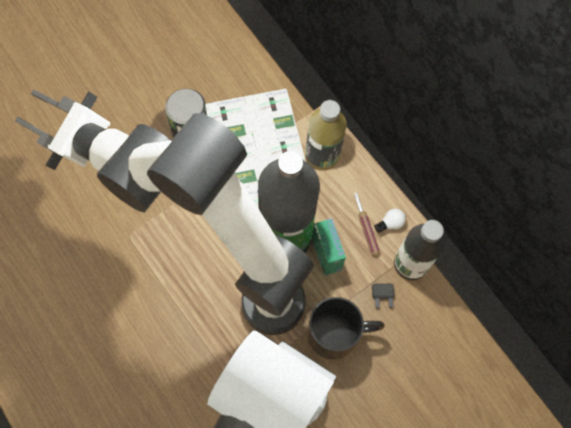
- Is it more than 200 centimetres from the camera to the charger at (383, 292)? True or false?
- false
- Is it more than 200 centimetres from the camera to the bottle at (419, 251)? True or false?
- false
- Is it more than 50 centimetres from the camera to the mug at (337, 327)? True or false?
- true
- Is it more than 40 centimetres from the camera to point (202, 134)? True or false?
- true
